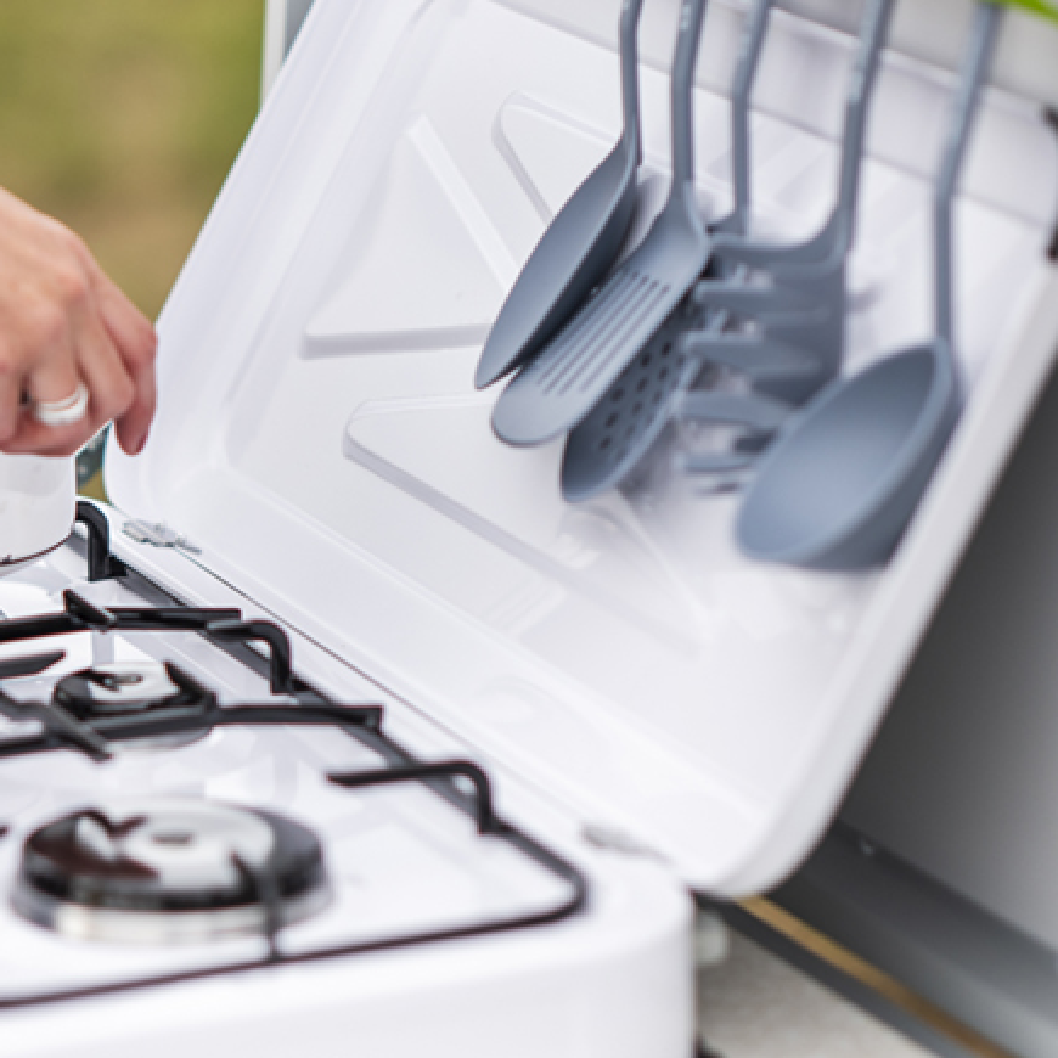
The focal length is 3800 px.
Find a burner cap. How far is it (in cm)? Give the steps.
Location: (169, 871)
Opposite edges: (23, 876), (322, 867)
Apparent size = sqrt((322 - 23)^2 + (876 - 867)^2) = 299 px
Physical size: about 9.0 cm
Depth = focal length * physical size / apparent size = 3800 * 9.0 / 299 = 114.4 cm
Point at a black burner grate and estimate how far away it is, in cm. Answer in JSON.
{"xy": [3, 747], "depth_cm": 124.0}
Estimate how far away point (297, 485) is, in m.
1.446
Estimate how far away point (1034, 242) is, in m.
1.171
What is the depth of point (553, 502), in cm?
131.8
